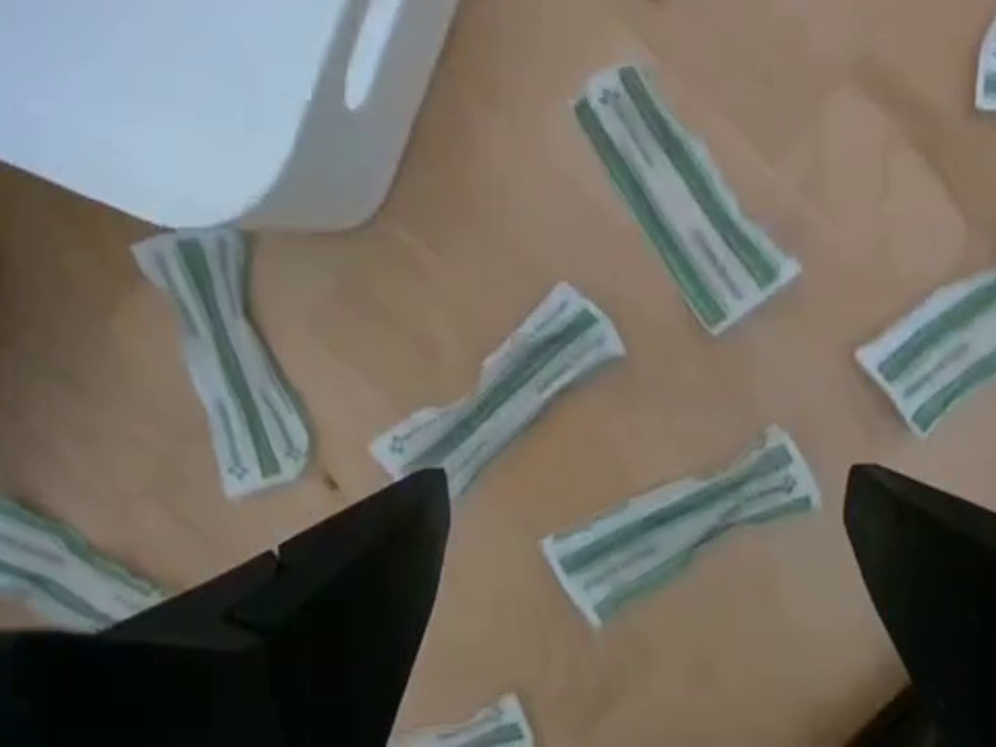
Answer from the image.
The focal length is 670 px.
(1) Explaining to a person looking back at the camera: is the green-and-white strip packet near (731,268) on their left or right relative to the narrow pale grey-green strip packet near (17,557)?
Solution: Left
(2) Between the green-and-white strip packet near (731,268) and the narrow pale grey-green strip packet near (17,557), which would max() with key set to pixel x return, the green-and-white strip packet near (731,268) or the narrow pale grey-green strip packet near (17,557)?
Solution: The green-and-white strip packet
